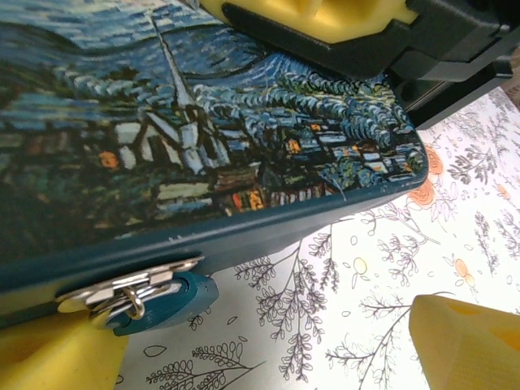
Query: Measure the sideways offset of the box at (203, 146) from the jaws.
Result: It comes to 1.2 cm to the left.
